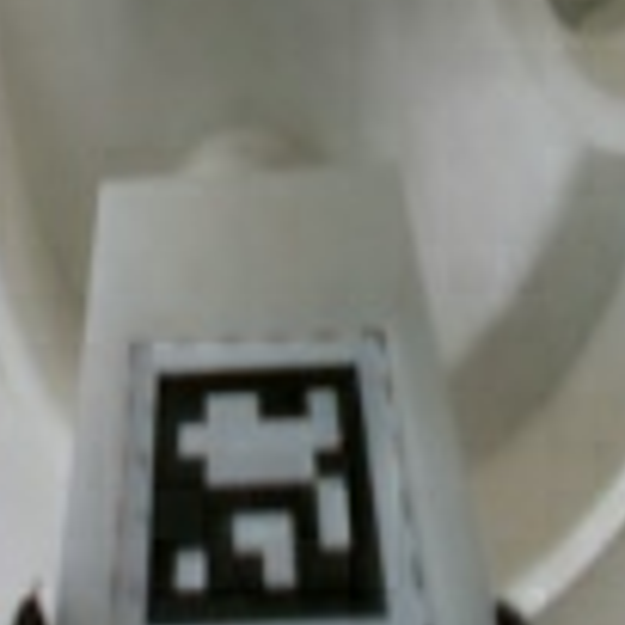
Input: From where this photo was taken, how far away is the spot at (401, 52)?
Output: 13.6 cm.
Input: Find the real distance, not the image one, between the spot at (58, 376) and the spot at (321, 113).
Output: 4.3 cm.
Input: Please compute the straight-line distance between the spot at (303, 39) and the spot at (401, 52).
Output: 1.4 cm.
